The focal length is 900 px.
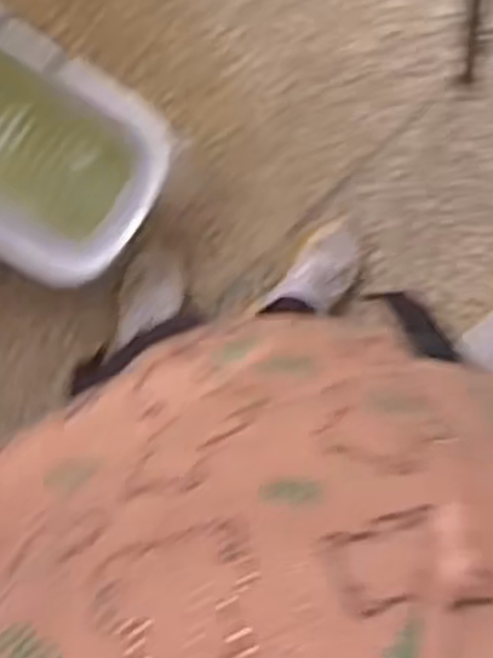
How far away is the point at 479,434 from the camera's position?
13.76 inches

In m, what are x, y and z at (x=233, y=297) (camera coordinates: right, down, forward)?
(-0.021, -0.049, 1.375)

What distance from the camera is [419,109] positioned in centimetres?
136.1

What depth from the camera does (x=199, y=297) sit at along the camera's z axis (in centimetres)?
136.9

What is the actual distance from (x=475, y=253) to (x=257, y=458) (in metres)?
1.17

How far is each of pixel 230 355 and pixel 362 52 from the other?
101.9cm

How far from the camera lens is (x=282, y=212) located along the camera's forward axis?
1.37m

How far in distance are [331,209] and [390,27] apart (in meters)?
0.28

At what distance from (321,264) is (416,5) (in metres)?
0.41

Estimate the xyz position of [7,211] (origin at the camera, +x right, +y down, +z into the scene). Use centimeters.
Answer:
(-36.1, -17.8, 133.1)

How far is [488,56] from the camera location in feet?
4.46

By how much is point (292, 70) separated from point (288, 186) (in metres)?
0.17

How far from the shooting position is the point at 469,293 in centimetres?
143.1

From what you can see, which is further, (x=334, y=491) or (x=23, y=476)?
(x=23, y=476)

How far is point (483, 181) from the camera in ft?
4.57

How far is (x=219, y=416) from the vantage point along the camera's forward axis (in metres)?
0.34

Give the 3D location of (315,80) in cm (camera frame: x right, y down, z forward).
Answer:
(10.4, -37.2, 133.3)

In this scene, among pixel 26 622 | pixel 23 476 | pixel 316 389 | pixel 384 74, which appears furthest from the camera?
pixel 384 74

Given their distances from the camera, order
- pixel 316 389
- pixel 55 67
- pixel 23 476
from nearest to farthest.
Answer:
1. pixel 316 389
2. pixel 23 476
3. pixel 55 67

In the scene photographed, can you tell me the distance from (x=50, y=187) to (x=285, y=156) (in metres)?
0.36

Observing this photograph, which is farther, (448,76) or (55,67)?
(448,76)

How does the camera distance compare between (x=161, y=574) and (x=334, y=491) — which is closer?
(x=161, y=574)

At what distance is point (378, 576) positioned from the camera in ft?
0.89
